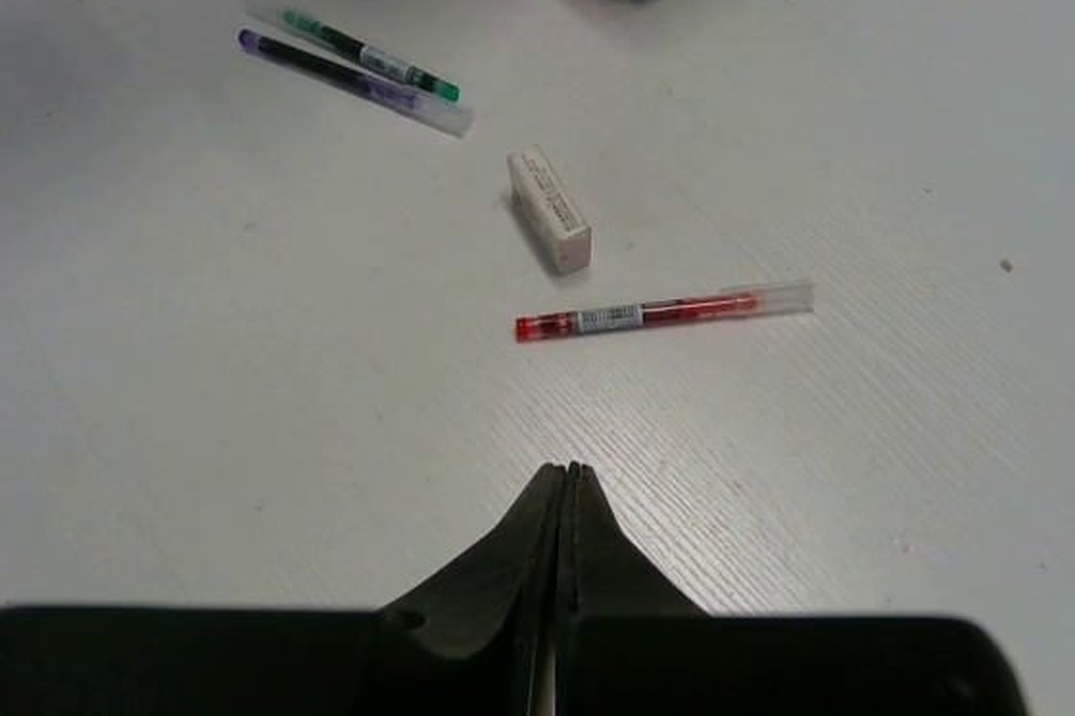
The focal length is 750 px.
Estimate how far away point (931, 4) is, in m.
0.438
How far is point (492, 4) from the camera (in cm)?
42.9
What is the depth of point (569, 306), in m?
0.356
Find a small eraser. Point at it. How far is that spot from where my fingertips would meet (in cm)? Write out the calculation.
Where the fingertips would meet: pixel (567, 485), depth: about 14.9 cm
Small eraser: pixel (557, 221), depth: about 33.9 cm
Ahead = object depth - fingertip depth = 33.9 - 14.9 = 19.0 cm
Right of the fingertips: about -1.3 cm
Down from the fingertips: about -9.7 cm
Straight-line distance = sqrt(ahead^2 + right^2 + down^2) = sqrt(19.0^2 + (-1.3)^2 + (-9.7)^2) = 21.4 cm
